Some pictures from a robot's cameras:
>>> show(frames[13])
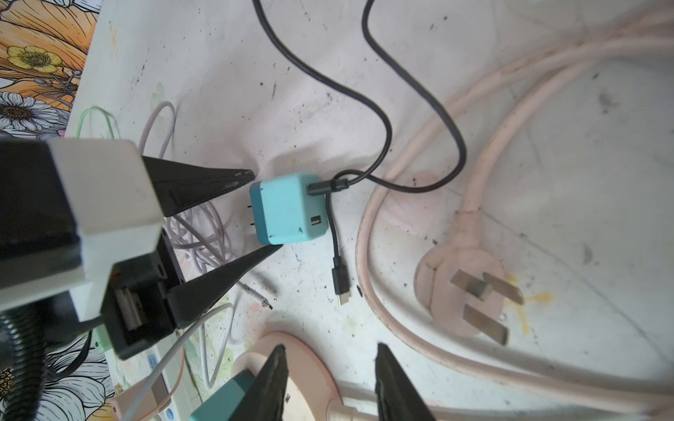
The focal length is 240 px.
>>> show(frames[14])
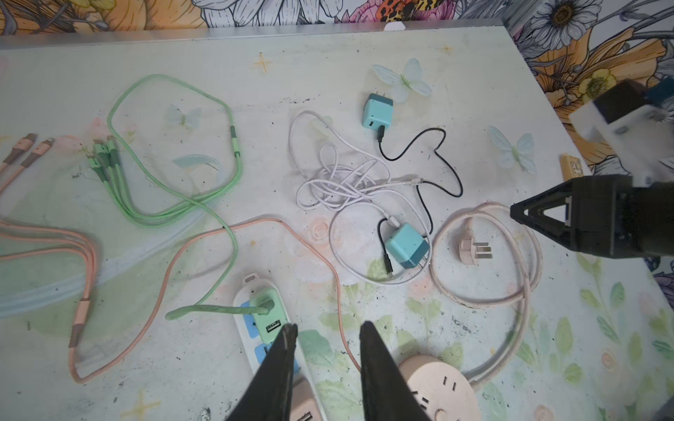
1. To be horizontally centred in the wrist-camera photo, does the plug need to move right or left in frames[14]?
Left.
